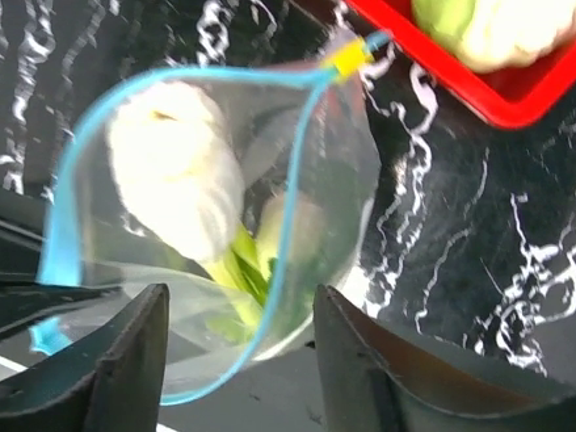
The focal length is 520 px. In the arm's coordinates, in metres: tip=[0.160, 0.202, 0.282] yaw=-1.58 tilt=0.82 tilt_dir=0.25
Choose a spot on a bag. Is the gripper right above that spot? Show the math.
Bag: pixel (219, 183)
Where the gripper would land: (334, 227)
Gap right in the image ≈ -0.016 m
Gap up in the image ≈ 0.033 m
Image right, in the arm's axes = (cos(yaw), sin(yaw)) = (cos(-1.58), sin(-1.58)) = (-0.009, -1.000)
Image up, in the arm's axes = (-sin(yaw), cos(yaw)) = (1.000, -0.009)
Move = gap right * image right + gap up * image up = -0.016 * (-0.009, -1.000) + 0.033 * (1.000, -0.009) = (0.033, 0.016) m
Target = tip + move = (0.160, 0.202) + (0.033, 0.016) = (0.193, 0.218) m
Length of the move = sqrt(0.033^2 + 0.016^2) = 0.037 m
Lined up (within 0.02 m)? 0.037 >= 0.02, so no
